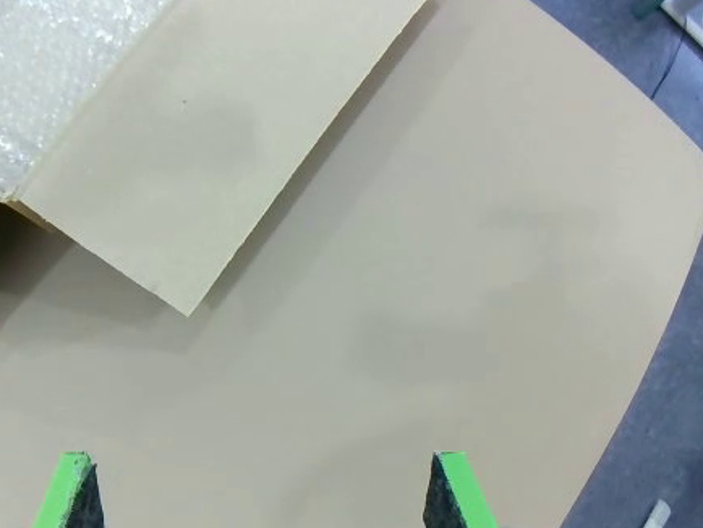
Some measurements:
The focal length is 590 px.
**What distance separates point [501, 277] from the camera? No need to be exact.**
426 mm

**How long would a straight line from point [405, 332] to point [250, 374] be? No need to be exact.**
112 mm

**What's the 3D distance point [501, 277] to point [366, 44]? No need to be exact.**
192 mm

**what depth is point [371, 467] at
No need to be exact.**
390 mm

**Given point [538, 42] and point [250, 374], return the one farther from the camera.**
point [538, 42]

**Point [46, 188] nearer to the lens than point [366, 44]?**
yes

